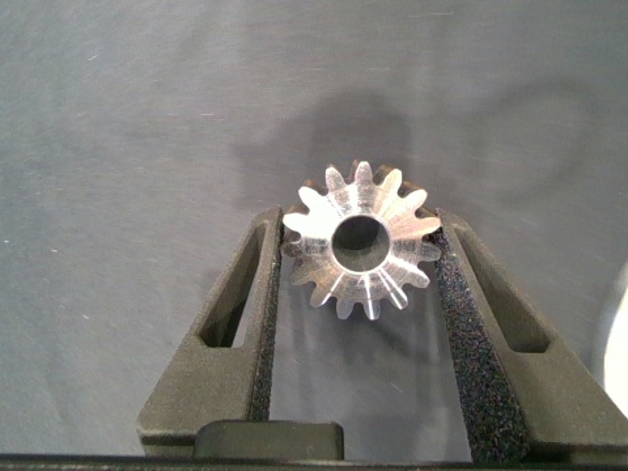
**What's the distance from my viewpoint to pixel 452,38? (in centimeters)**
14.2

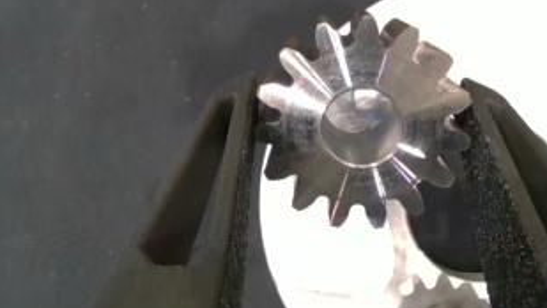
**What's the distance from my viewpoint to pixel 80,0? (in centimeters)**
16.9

